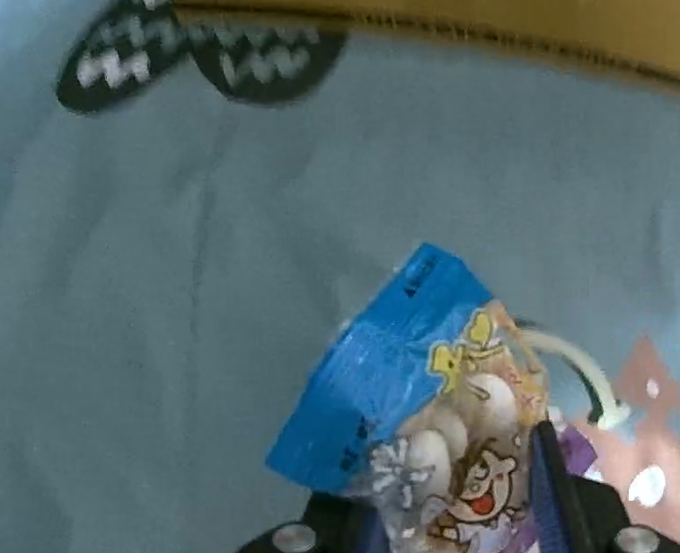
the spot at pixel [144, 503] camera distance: 178 millimeters
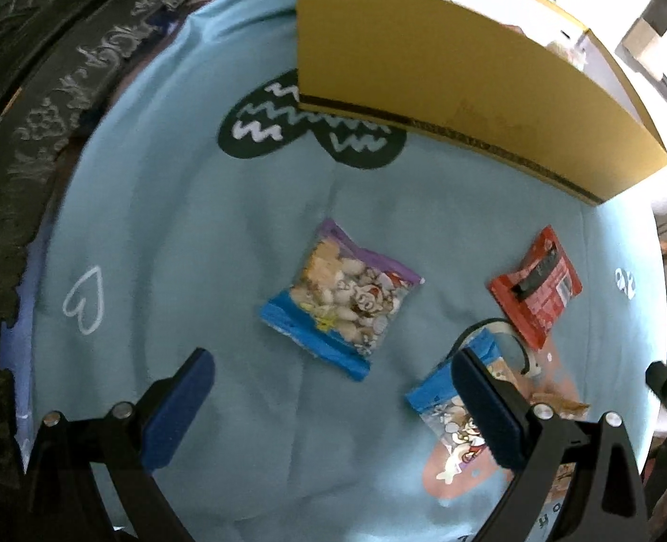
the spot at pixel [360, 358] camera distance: 169 millimeters
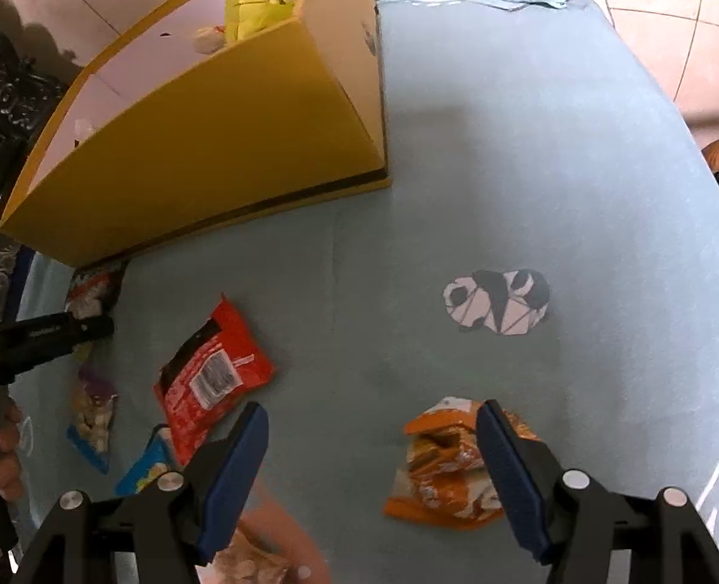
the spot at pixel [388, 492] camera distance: 152 millimeters
